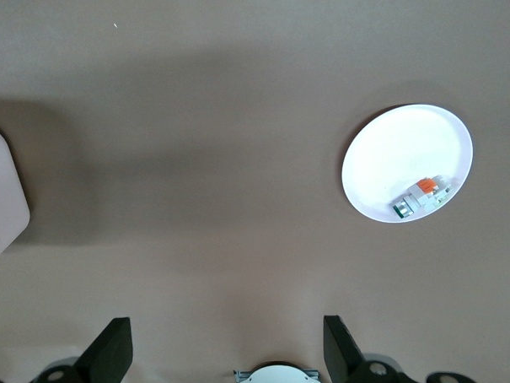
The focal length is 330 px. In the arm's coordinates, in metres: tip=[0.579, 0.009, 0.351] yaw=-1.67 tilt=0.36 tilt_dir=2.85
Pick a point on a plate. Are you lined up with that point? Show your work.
Plate: pixel (414, 142)
Where the gripper would land: (255, 134)
Error right in the picture ≈ 0.231 m
Error up in the picture ≈ -0.011 m
Picture right, in the arm's axes = (cos(yaw), sin(yaw)) = (cos(-1.67), sin(-1.67)) = (-0.099, -0.995)
Picture up, in the arm's axes = (-sin(yaw), cos(yaw)) = (0.995, -0.099)
Move = error right × picture right + error up × picture up = 0.231 × (-0.099, -0.995) + (-0.011) × (0.995, -0.099) = (-0.034, -0.229) m
Target = tip + move = (0.579, 0.009) + (-0.034, -0.229) = (0.545, -0.220) m
Length of the move = √((-0.034)² + (-0.229)²) = 0.232 m
Lined up (within 0.02 m)? 0.232 ≥ 0.02, so no
